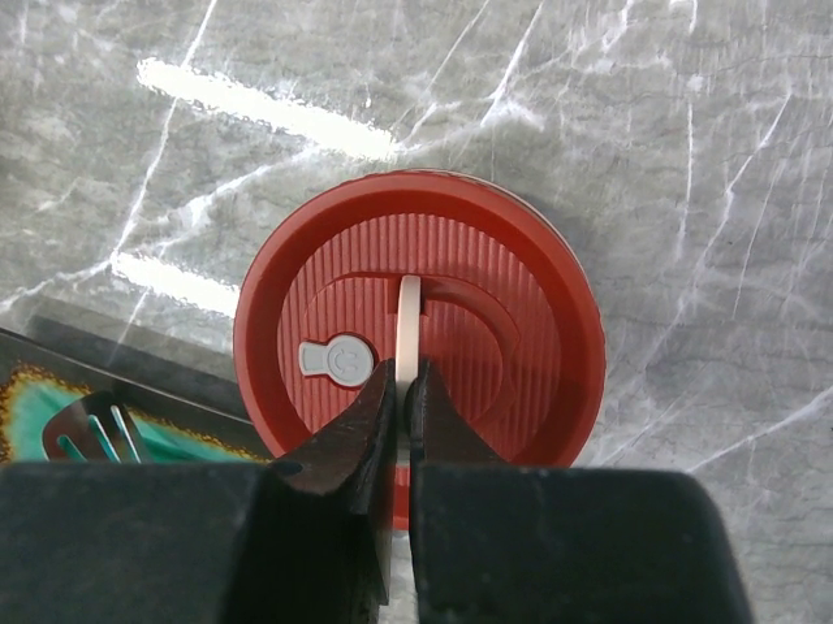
Input: What's the sideways correction so the jaws line up with the red-lidded round container near (509, 312)? In millimetres, please.
Output: right 30
Input: How far forward until the jaws are level with the red-lidded round container near (509, 312)? In millimetres, please. Digits only.
Output: 15
